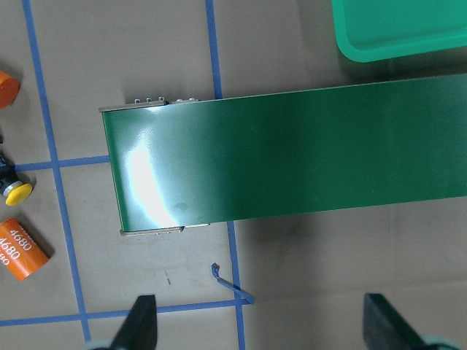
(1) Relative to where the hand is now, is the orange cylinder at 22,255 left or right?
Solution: Left, I think.
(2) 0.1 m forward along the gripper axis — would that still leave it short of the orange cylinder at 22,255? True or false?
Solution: true
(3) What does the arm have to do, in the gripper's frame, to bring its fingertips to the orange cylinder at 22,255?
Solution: Move the gripper 0.304 m left, 0.082 m down and 0.293 m forward.
